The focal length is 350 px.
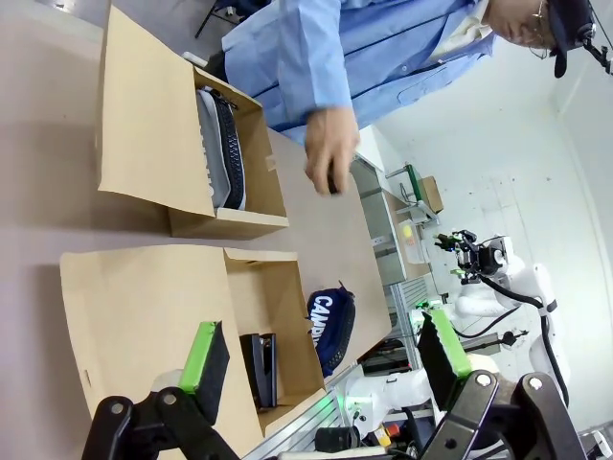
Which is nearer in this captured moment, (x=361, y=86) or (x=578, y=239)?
(x=361, y=86)

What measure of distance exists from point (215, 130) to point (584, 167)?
137.20 inches

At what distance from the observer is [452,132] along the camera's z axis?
3240 millimetres

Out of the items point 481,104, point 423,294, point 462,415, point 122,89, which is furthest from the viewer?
point 481,104

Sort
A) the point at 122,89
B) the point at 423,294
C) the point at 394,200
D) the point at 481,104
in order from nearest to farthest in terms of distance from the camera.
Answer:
1. the point at 122,89
2. the point at 394,200
3. the point at 423,294
4. the point at 481,104

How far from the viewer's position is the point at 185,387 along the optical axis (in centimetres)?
9.9

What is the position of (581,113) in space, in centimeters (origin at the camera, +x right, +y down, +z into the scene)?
(255.6, -112.7, 234.8)

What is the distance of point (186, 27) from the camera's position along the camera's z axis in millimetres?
1815

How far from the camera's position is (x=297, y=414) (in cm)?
44.7

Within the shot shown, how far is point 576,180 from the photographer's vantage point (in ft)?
8.447

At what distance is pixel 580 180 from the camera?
2.551m

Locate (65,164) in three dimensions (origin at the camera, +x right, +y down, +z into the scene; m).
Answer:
(-0.280, -0.082, 0.331)

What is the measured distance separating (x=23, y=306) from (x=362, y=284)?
2.955 feet

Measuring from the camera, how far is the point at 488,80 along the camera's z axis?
2.584 meters

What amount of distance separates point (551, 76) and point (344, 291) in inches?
127.86

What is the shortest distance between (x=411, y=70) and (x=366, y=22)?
16.0cm

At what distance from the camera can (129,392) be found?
26.0 centimetres

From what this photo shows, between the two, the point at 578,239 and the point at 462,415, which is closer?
the point at 462,415

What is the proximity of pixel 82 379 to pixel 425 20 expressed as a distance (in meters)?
0.816

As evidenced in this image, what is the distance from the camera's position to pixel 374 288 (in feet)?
3.667

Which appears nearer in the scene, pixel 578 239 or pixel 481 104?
pixel 578 239

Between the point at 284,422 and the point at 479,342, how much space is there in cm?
214.4

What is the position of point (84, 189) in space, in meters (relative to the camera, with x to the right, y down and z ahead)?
(-0.260, -0.054, 0.349)
